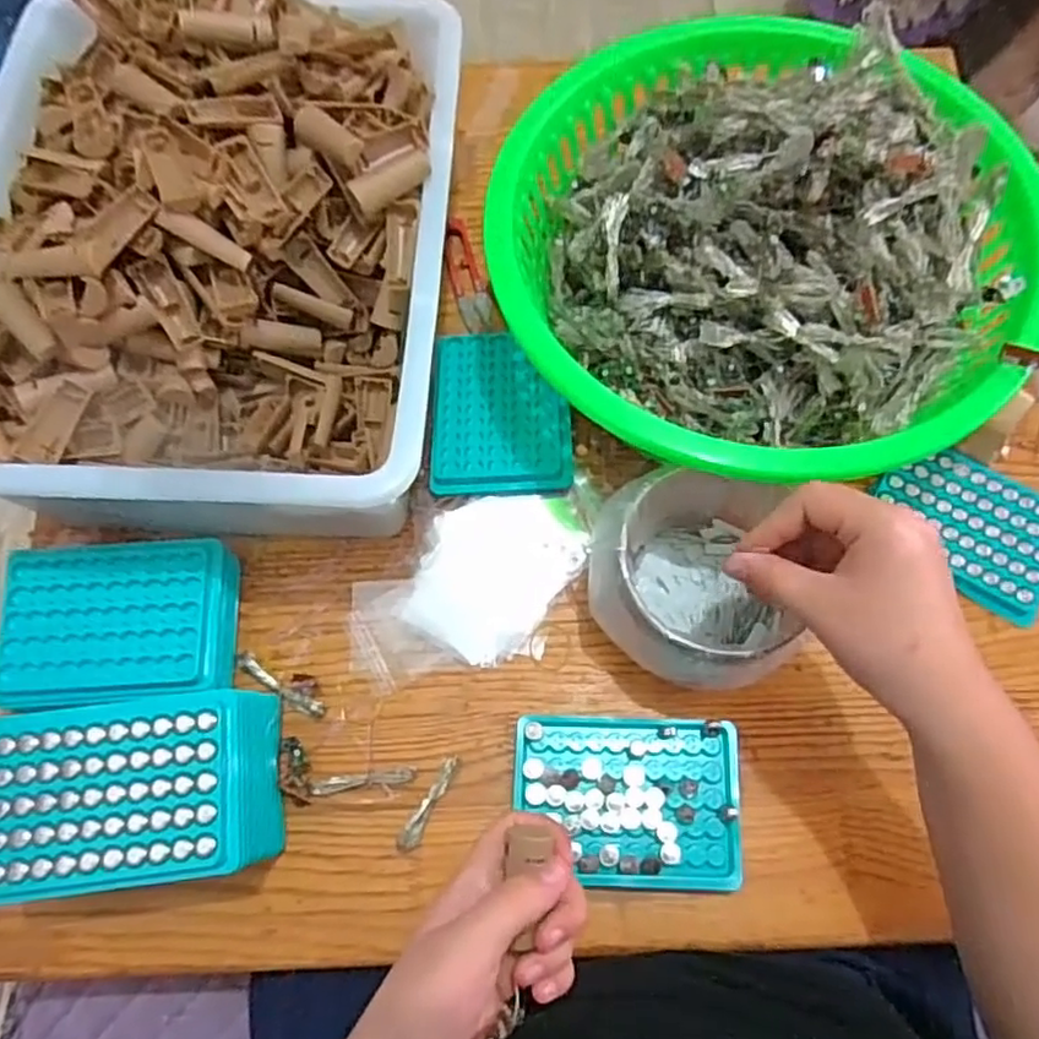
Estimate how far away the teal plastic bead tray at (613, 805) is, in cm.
44.2
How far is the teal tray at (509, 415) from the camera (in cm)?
51.5
